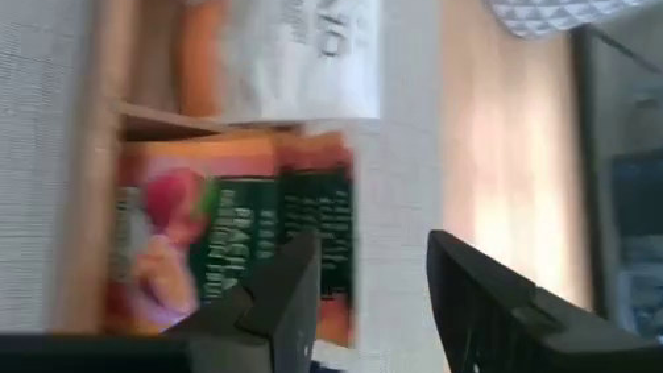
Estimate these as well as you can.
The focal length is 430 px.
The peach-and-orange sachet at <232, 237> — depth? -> Roughly 139 mm.
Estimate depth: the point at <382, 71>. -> The camera is 279 mm from the point at <382, 71>.
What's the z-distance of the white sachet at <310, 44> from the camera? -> That's 171 mm.
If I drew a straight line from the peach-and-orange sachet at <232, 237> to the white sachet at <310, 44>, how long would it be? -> That's roughly 84 mm.
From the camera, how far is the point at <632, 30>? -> Looks like 3265 mm.
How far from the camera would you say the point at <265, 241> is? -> Its depth is about 139 mm.
